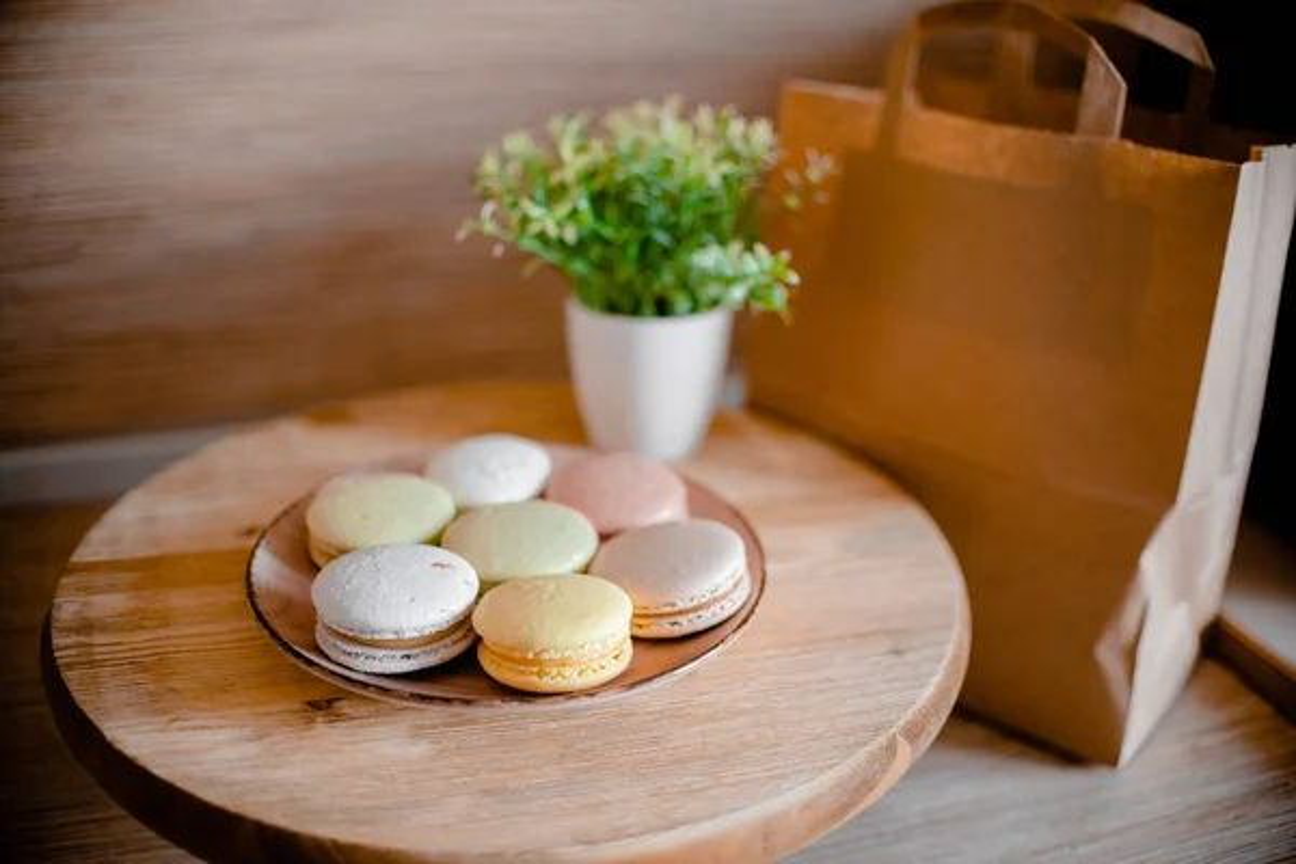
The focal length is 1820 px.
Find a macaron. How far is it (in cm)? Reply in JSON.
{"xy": [394, 608], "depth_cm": 54.4}
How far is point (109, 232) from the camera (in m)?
0.794
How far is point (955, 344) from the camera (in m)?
0.672
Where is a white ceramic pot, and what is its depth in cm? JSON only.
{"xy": [646, 376], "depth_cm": 67.4}
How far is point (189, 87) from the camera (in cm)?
77.9
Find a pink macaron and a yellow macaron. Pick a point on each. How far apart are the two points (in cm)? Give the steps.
Pink macaron: pixel (621, 491), depth ≈ 62.6 cm
Yellow macaron: pixel (554, 633), depth ≈ 53.6 cm
Difference across the image ≈ 4.3 cm
Depth difference = 62.6 − 53.6 = 9.0 cm
Distance = √(difference across the image² + depth difference²) = √(4.3² + 9.0²) = 10.0 cm
